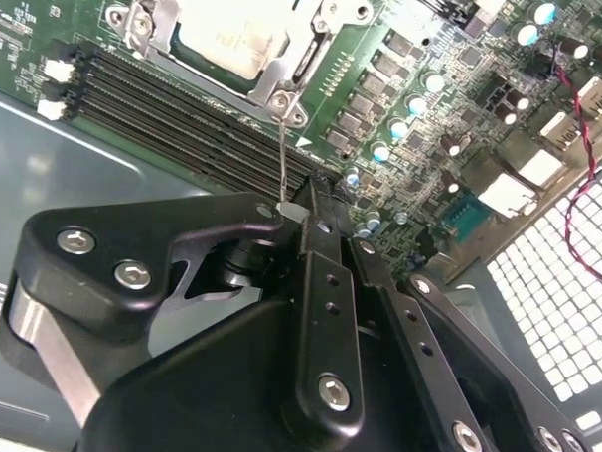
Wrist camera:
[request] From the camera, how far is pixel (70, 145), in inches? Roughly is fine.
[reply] ~8 in
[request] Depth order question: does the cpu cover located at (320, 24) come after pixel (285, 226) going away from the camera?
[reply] yes
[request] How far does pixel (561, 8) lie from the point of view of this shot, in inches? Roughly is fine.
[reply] ~7 in
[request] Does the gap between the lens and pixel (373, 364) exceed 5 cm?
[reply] yes
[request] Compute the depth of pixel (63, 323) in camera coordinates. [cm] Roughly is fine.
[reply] ~7 cm
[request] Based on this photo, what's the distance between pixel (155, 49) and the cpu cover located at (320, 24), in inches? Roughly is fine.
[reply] ~3 in
